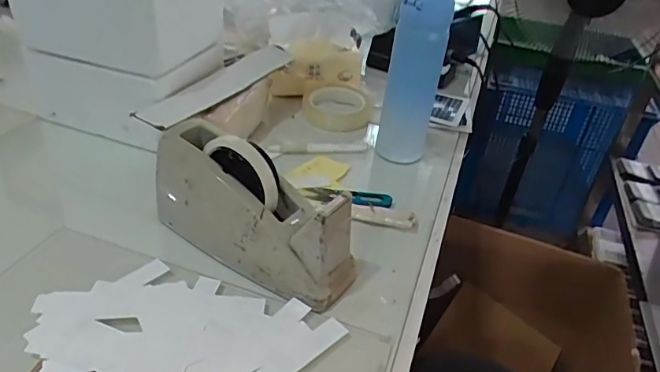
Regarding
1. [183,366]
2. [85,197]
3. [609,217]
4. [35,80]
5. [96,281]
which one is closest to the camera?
[183,366]

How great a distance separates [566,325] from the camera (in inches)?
40.25

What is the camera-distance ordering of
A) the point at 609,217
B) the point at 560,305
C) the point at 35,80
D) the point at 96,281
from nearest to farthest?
the point at 96,281 < the point at 35,80 < the point at 560,305 < the point at 609,217

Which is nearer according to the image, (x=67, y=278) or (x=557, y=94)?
(x=67, y=278)

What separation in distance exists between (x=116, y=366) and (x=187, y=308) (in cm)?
7.5

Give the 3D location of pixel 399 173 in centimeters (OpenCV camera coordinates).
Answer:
(9.6, -1.7, 70.9)

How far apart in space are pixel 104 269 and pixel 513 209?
1.625 metres

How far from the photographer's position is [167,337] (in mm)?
428

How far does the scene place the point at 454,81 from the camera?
0.957 meters

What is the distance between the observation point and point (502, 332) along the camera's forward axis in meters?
1.070

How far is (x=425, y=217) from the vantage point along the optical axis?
2.449 feet

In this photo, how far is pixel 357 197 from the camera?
0.611 metres

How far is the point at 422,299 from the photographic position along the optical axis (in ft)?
1.660

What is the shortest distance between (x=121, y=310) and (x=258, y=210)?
5.68 inches

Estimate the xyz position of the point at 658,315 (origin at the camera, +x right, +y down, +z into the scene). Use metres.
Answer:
(0.627, 0.248, 0.988)

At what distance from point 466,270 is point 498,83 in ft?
2.611

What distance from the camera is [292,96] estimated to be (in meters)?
0.823

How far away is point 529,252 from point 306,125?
1.679 feet

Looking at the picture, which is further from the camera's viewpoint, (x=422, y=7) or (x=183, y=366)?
(x=422, y=7)

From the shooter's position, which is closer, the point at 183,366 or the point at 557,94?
the point at 183,366

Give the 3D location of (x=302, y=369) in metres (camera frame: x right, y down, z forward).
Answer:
(-0.023, 0.148, 0.416)

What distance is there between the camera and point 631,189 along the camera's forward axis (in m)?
1.355

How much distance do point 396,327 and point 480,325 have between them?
682 mm
